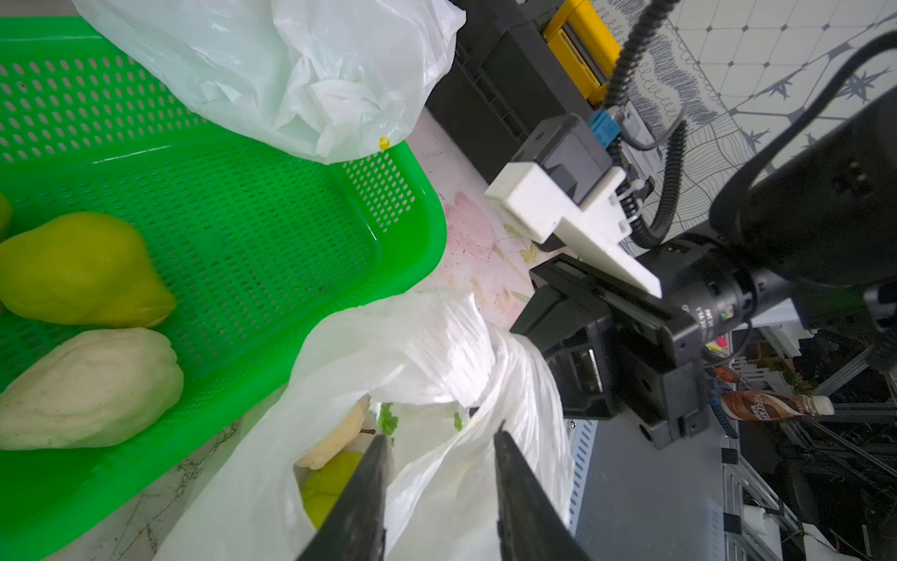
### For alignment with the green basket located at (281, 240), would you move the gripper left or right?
left

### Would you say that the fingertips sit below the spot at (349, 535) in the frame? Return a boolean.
false

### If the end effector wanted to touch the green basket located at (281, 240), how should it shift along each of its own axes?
16.7 centimetres left, 3.2 centimetres down, 24.5 centimetres forward

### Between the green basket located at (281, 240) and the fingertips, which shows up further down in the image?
the fingertips

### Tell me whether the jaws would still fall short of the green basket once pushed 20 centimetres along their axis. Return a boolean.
true

